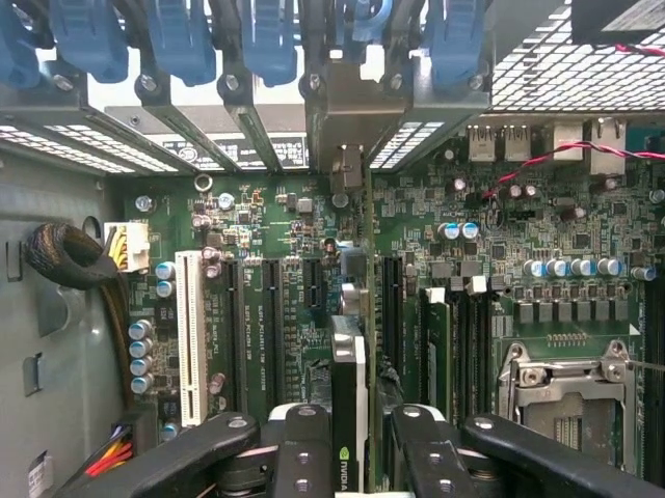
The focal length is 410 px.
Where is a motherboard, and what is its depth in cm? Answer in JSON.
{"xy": [511, 295], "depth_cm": 21.7}
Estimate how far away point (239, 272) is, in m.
0.207
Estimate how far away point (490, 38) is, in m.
0.102
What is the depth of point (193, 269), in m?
0.198
